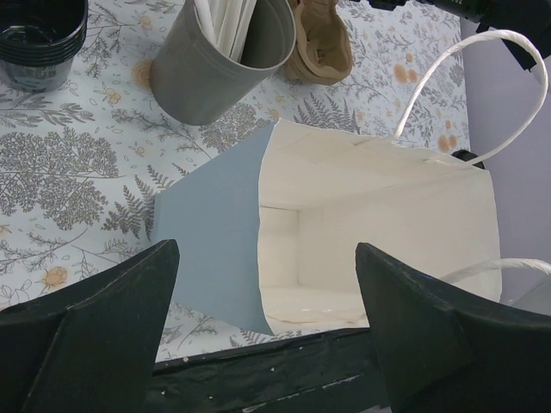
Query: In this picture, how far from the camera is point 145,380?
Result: 11.4 cm.
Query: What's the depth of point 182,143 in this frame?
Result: 42.0 cm.
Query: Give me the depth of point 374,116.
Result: 61.6 cm.
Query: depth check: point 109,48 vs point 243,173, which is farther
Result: Point 109,48.
